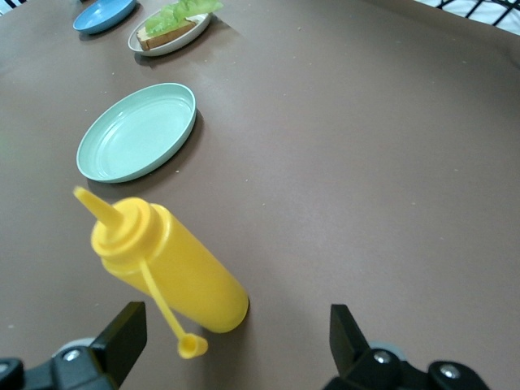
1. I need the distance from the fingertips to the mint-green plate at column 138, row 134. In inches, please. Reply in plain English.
Distance from the fingertips to the mint-green plate: 15.6 inches.
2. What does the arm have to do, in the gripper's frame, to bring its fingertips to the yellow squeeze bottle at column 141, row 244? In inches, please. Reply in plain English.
Seen from the gripper's frame, the fingertips reach the yellow squeeze bottle by moving 2.1 inches left, 1.3 inches up and 0.3 inches forward.
